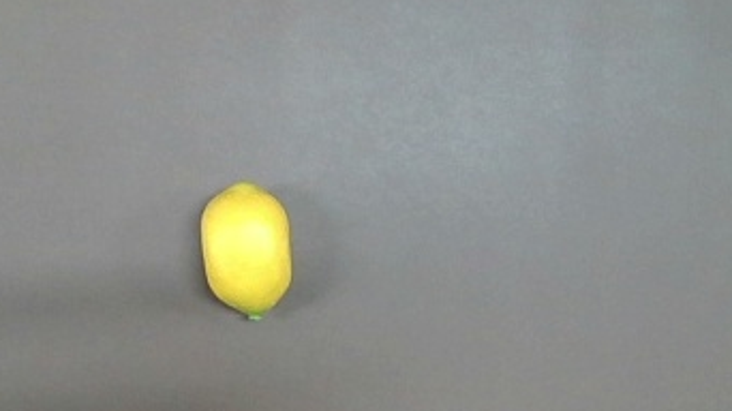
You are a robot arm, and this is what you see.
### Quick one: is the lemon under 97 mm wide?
Yep.

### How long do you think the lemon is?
87 mm end to end.

